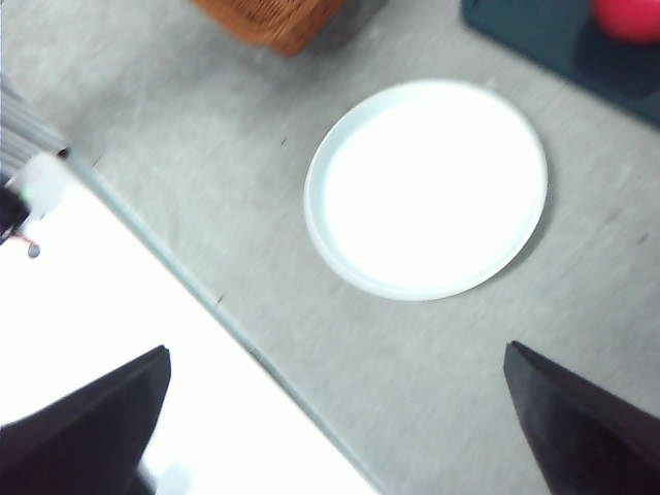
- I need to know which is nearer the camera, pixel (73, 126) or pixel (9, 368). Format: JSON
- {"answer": "pixel (9, 368)"}
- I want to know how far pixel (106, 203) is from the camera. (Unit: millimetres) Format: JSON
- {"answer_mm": 473}
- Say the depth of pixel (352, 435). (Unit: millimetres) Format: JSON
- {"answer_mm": 340}
